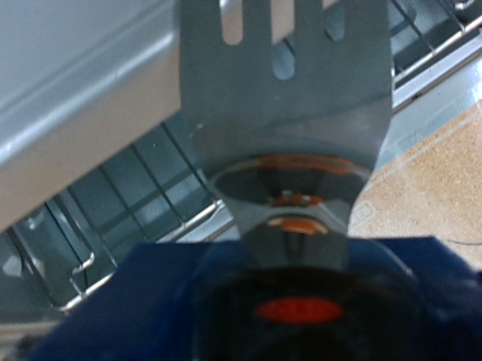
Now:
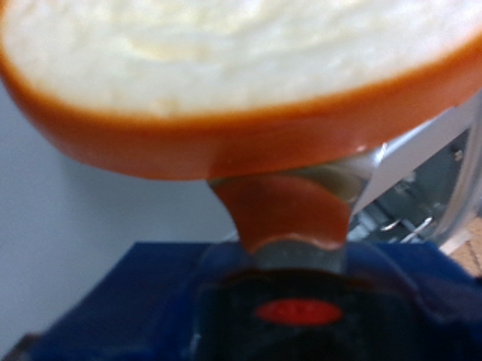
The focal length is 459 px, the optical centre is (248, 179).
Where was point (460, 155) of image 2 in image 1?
out of view
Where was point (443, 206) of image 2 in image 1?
out of view
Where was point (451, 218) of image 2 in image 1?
out of view
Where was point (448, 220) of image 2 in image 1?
out of view
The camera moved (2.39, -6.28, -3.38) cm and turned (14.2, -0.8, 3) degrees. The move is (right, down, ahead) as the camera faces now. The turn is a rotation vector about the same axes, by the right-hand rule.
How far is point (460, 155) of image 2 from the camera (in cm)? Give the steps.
In image 1: out of view, so can't triangulate
Estimated depth ≈ 21.5 cm
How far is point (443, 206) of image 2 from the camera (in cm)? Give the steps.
In image 1: out of view, so can't triangulate
Estimated depth ≈ 26.5 cm
